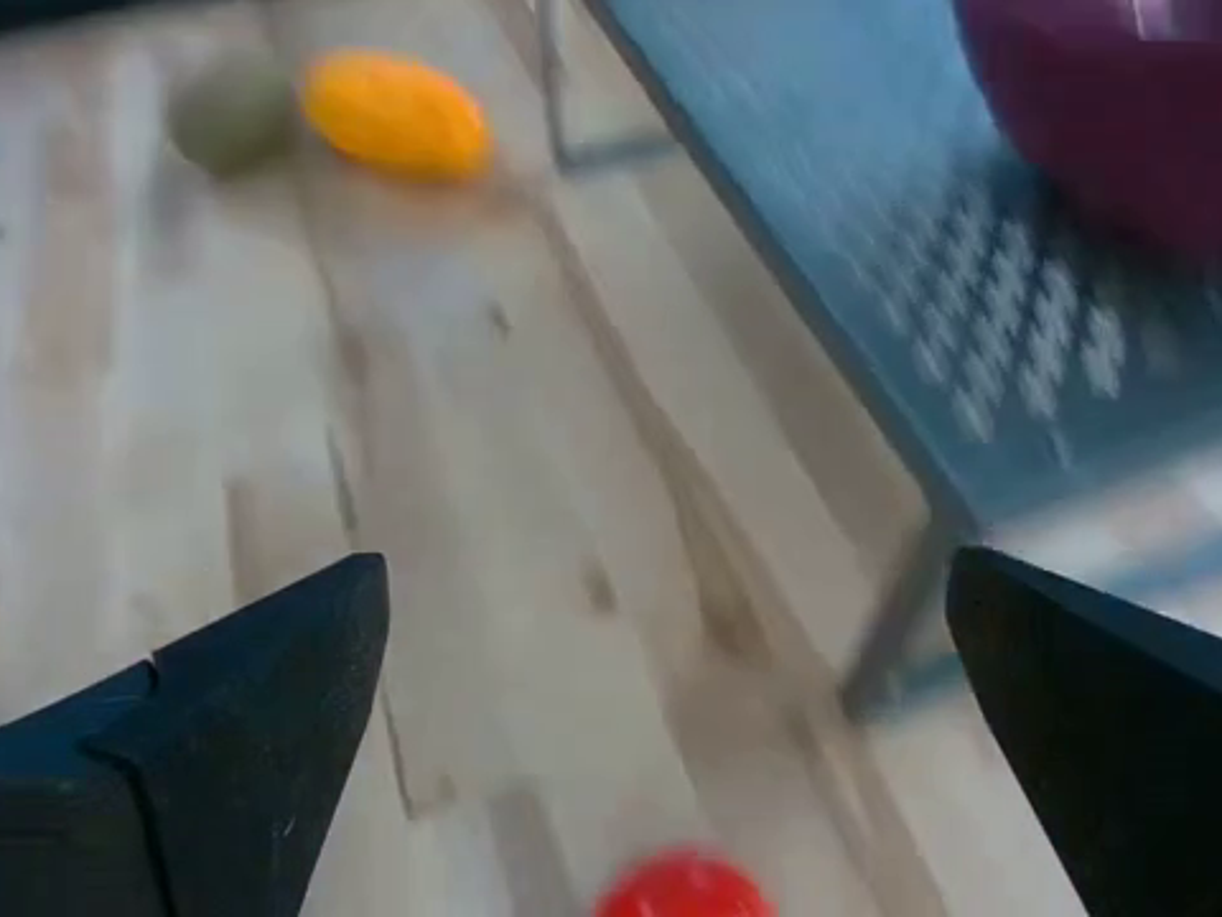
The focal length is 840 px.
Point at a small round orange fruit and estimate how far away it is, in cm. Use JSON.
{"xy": [388, 105], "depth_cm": 40.8}
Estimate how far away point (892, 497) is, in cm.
31.6
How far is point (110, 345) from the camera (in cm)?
38.1
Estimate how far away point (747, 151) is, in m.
0.225
